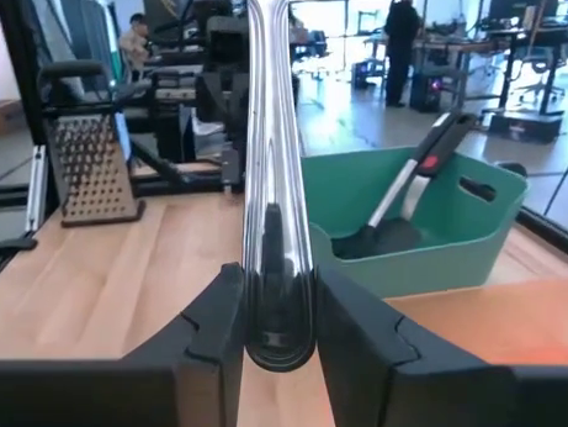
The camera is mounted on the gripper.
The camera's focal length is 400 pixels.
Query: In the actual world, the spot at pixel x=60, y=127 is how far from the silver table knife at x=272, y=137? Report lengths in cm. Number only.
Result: 59.9
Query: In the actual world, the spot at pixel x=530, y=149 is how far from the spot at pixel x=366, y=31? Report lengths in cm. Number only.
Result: 227.0
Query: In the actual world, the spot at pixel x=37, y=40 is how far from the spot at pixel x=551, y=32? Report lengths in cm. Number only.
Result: 429.8
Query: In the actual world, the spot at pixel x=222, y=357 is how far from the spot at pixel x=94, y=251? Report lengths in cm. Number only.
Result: 54.2
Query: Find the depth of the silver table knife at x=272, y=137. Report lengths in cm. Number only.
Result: 11.3
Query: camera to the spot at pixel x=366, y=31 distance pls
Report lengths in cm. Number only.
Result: 470.5
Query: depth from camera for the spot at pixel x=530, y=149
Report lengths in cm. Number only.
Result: 347.6
